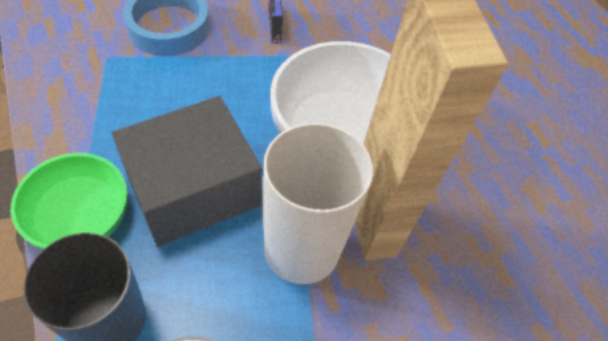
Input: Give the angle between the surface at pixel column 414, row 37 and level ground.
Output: 90°
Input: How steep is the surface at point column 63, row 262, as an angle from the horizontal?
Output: 88°
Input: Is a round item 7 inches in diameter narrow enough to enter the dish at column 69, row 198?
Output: nope
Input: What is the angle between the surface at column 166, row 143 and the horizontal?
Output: 0°
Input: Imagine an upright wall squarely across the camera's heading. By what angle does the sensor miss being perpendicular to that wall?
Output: 36°
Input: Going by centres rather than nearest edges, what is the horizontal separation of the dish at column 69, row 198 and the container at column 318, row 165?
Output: 8 inches
